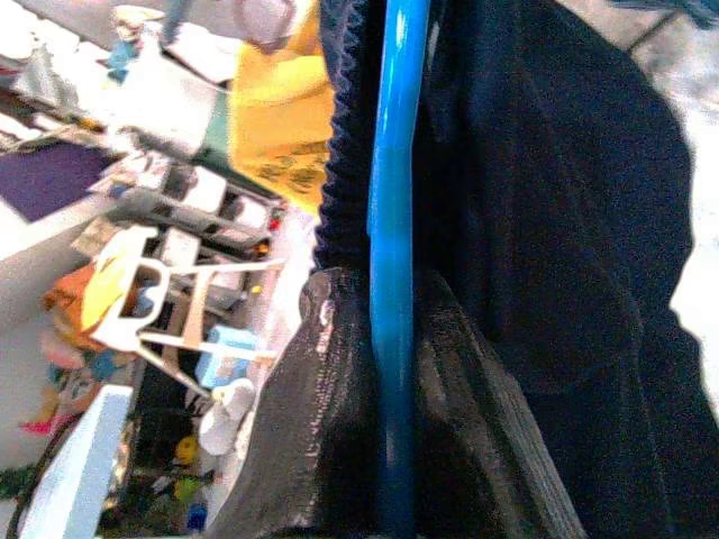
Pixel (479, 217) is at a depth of 0.10m.
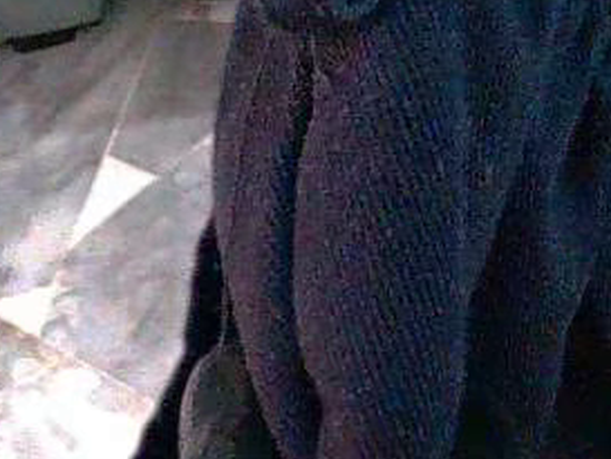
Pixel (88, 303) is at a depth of 1.07m.
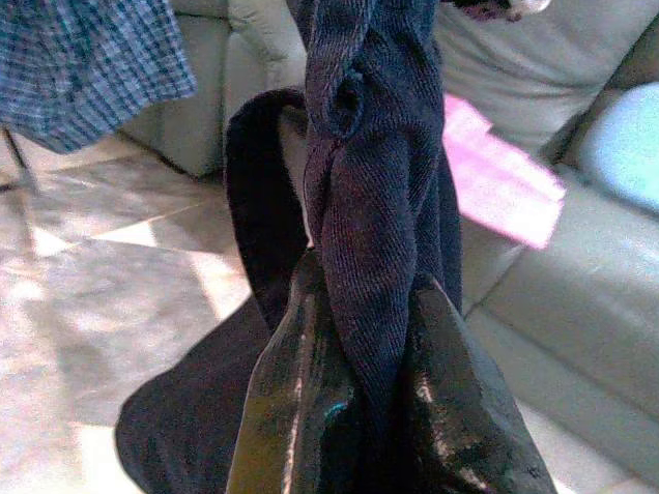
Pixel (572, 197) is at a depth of 0.86m.
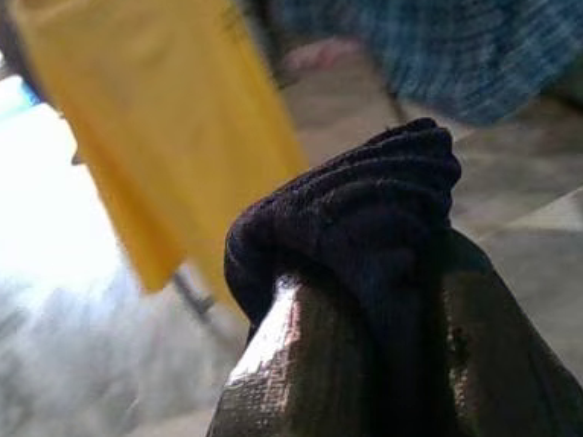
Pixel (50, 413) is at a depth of 1.19m.
